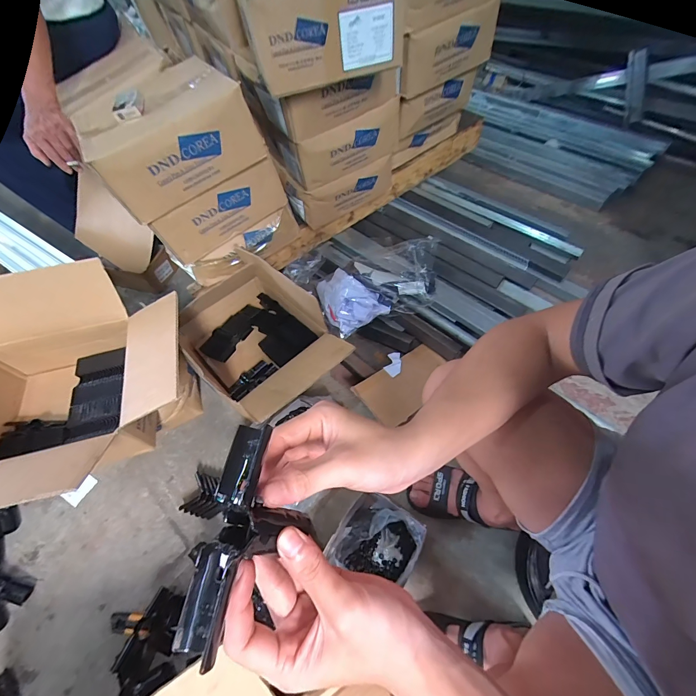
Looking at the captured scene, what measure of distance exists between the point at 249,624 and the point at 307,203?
0.903 metres

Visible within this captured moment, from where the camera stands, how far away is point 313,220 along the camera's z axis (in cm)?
97.1

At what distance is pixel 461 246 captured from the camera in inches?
41.54

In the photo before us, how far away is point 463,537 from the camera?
69.4 cm

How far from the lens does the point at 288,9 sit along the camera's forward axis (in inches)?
21.22

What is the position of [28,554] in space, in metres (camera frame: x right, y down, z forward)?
(-0.710, 0.459, 0.729)

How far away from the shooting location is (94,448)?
56.0 centimetres

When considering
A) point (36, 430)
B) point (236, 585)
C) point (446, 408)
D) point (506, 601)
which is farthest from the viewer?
point (36, 430)

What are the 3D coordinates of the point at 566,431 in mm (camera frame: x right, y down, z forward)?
(280, 107, 420)

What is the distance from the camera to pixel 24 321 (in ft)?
2.257

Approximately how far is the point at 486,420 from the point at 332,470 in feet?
0.560

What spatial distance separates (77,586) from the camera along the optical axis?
0.688 meters

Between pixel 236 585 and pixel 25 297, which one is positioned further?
pixel 25 297

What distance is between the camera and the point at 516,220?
3.539 ft

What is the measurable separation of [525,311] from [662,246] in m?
0.549

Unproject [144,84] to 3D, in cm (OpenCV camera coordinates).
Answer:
(-44.7, -57.9, 72.2)

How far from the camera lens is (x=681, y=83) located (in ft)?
4.523

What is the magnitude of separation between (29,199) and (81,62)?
0.407m

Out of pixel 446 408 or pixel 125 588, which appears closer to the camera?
pixel 446 408

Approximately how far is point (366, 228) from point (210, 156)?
0.576m

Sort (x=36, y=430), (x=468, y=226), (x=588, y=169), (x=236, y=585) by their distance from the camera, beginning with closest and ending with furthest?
(x=236, y=585) → (x=36, y=430) → (x=468, y=226) → (x=588, y=169)

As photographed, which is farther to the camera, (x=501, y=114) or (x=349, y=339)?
(x=501, y=114)

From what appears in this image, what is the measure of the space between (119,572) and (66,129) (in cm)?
96.3
